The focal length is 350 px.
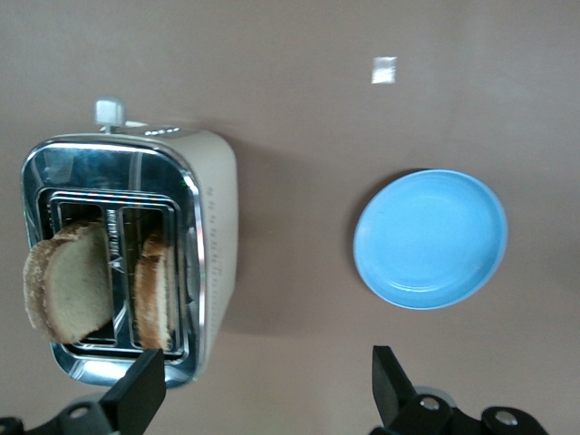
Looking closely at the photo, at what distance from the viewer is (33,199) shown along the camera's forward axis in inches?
11.30

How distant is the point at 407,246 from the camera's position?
482mm

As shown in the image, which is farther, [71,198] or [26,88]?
[26,88]

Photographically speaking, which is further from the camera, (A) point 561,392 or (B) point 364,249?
(A) point 561,392

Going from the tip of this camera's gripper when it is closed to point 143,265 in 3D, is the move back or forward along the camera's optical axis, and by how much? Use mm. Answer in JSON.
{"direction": "forward", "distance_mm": 115}

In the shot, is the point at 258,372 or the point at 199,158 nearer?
the point at 199,158

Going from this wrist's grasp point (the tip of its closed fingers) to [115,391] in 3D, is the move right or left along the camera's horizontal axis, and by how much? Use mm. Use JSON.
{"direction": "left", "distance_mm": 48}

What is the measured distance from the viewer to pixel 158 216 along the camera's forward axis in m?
0.319

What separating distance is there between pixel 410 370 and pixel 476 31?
482 mm

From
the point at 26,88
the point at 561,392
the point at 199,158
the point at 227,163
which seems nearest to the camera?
the point at 199,158

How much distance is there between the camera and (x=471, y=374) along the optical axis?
1.821ft

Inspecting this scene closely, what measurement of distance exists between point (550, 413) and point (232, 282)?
0.569 metres

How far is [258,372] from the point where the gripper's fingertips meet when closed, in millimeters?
437

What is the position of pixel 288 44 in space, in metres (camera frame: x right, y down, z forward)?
(-0.005, -0.209, 0.413)

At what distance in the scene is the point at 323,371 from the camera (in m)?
0.557

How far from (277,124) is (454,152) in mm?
229

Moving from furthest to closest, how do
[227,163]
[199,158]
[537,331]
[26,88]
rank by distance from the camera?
[537,331]
[26,88]
[227,163]
[199,158]

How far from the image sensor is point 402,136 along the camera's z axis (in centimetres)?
44.3

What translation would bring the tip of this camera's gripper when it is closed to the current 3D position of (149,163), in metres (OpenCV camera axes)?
(-0.102, -0.108, 0.111)

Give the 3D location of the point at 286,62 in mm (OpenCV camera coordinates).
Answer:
(-7, -190, 419)

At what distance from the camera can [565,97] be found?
0.426 metres

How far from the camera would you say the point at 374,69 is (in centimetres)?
41.9

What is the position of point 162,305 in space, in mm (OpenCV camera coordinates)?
(-110, 71, 296)

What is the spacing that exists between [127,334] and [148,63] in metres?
0.312

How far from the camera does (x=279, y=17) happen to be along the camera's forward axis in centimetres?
40.4

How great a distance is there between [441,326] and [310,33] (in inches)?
17.63

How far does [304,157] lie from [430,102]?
16.9cm
